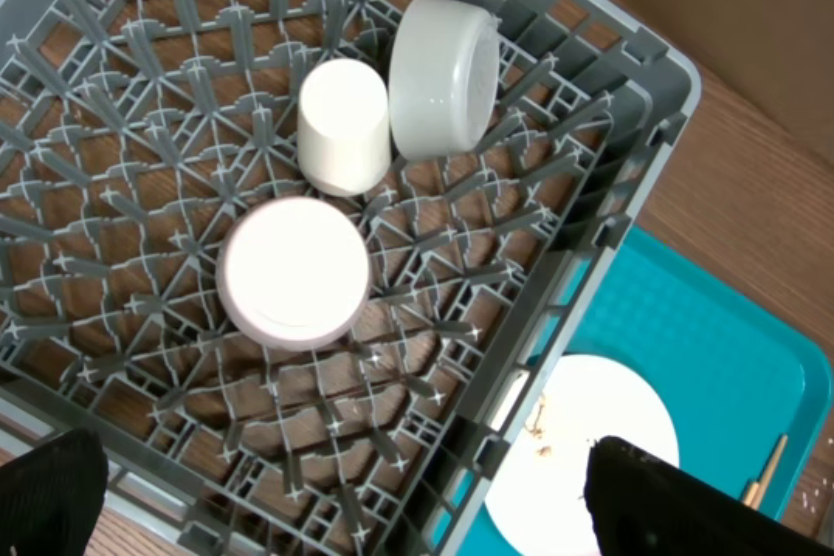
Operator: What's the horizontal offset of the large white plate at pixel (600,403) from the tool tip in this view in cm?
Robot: right by 22.8 cm
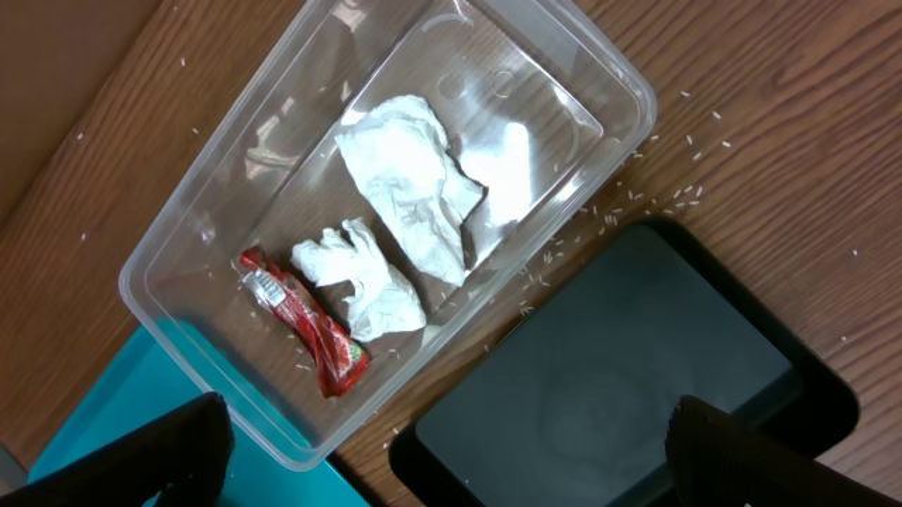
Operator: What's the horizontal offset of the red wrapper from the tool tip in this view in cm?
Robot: left by 13.2 cm
